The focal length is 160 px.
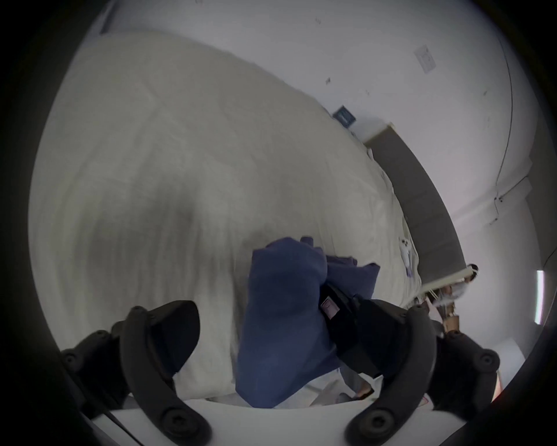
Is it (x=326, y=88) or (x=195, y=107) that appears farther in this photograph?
(x=326, y=88)

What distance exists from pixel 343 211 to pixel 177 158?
32.2 cm

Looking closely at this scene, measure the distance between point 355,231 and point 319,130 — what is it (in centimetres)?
38.0

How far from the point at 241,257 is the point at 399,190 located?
41.13 inches

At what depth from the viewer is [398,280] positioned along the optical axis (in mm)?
457

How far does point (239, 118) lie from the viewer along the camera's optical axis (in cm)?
24.8

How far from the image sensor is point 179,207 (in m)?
0.136

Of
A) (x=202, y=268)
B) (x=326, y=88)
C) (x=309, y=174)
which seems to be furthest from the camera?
(x=326, y=88)

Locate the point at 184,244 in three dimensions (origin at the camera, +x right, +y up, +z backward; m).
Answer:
(-0.082, -0.018, -0.127)

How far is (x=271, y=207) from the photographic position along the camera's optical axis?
21.2cm

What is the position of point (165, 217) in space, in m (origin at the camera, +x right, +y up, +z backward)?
(-0.101, 0.005, -0.124)

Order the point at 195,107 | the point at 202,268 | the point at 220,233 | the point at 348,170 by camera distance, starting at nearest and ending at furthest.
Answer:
the point at 202,268
the point at 220,233
the point at 195,107
the point at 348,170

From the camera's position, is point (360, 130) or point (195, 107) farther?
point (360, 130)

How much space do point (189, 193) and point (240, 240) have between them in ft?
0.233

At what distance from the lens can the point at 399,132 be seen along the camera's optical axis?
1070 millimetres

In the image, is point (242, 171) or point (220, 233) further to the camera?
point (242, 171)

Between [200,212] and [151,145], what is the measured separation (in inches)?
3.94

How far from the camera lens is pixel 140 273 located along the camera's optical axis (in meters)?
0.094

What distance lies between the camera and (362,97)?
0.841 m

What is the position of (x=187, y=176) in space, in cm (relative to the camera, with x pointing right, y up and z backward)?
(-9.7, 4.9, -15.2)

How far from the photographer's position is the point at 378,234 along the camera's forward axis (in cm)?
45.4

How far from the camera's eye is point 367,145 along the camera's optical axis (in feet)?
3.516

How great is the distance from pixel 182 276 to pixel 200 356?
69 millimetres
